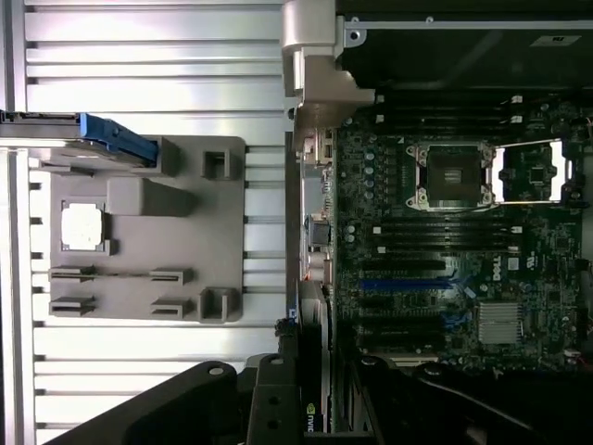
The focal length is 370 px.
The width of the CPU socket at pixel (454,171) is 7.8 cm.
